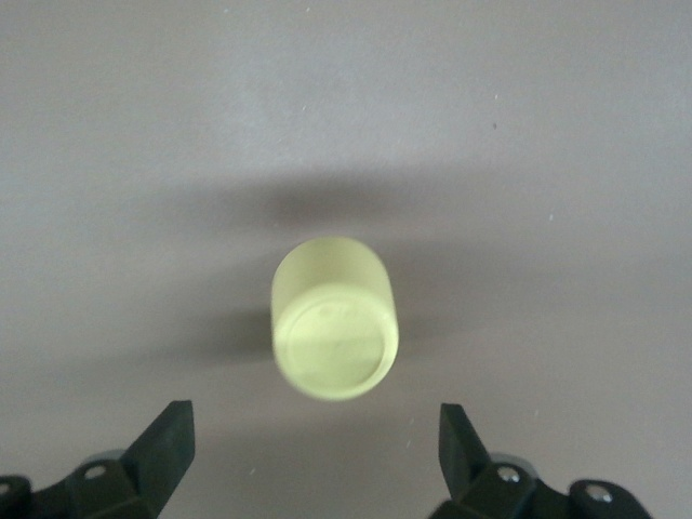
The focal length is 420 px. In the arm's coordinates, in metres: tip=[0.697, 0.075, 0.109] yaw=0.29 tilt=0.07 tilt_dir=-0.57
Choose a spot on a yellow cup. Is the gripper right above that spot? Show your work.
Yellow cup: pixel (335, 330)
Going straight down, the gripper lands at: (321, 382)
Error right in the picture ≈ 0.007 m
Error up in the picture ≈ 0.026 m
Picture right, in the arm's axes = (cos(yaw), sin(yaw)) = (cos(0.29), sin(0.29)) = (0.958, 0.286)
Picture up, in the arm's axes = (-sin(yaw), cos(yaw)) = (-0.286, 0.958)
Move = error right * picture right + error up * picture up = 0.007 * (0.958, 0.286) + 0.026 * (-0.286, 0.958) = (-0.001, 0.027) m
New position = tip + move = (0.697, 0.075) + (-0.001, 0.027) = (0.696, 0.102) m
Length of the move = sqrt((-0.001)^2 + 0.027^2) = 0.027 m
Lined up (within 0.02 m)? 0.027 >= 0.02, so no
